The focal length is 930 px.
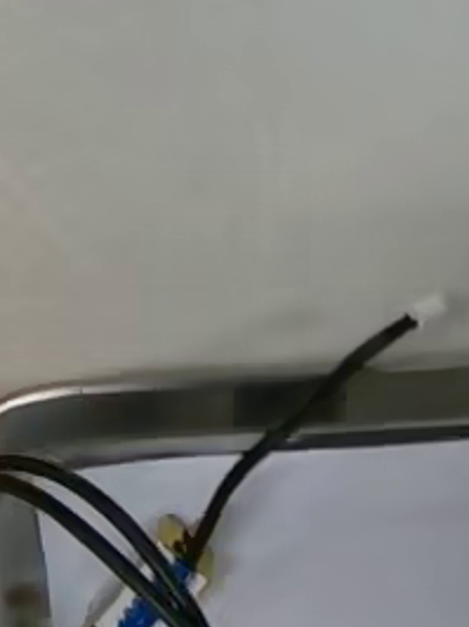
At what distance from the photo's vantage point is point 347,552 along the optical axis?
21.4cm

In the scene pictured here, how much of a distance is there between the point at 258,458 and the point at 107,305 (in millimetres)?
47

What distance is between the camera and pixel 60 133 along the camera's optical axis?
0.644 ft

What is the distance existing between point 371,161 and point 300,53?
1.05 inches

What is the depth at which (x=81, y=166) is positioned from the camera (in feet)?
0.648

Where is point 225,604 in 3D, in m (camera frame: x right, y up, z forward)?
(-0.002, -0.069, 0.214)

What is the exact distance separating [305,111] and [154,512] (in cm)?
9.4

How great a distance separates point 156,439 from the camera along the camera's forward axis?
0.585ft

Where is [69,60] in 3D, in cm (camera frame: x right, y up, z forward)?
(-3.3, 5.1, 19.4)

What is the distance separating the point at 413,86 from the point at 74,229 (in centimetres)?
7.8

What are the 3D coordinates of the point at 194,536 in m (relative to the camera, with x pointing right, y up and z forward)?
(-0.009, -0.051, 0.209)

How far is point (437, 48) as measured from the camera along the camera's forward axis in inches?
7.85

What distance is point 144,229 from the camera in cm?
20.0

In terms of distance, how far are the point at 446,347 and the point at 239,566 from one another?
0.228 ft

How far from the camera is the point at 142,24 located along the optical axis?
0.637 feet

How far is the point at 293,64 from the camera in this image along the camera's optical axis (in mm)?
197

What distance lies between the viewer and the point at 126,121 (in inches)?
7.75

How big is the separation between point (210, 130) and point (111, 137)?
0.021 meters
